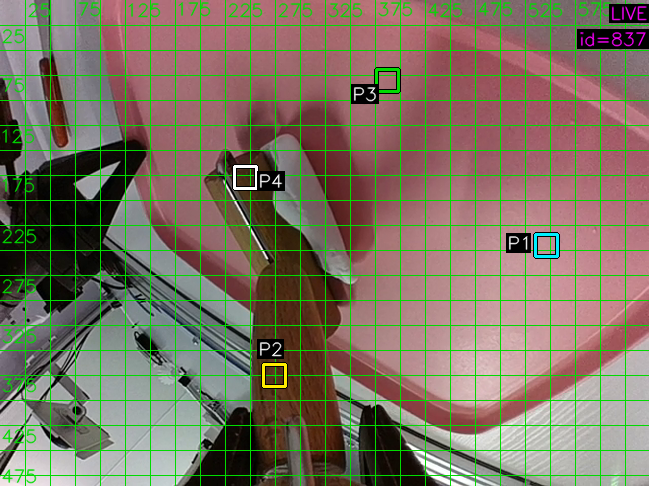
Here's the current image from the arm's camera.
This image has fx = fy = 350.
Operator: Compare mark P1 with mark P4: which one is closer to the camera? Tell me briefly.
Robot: Of mark P4 and mark P1, the one nearer the lens is mark P1.
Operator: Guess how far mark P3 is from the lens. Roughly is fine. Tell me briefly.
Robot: From the lens, mark P3 is about 11 centimetres away.
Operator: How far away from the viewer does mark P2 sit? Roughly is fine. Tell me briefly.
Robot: From where the picture was taken, mark P2 is about 9 centimetres away.
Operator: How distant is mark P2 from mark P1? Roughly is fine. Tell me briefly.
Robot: The 3D distance between mark P1 and mark P2 comes to 10 centimetres.
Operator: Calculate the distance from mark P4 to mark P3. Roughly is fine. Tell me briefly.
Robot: The straight-line distance between mark P4 and mark P3 is 7 centimetres.
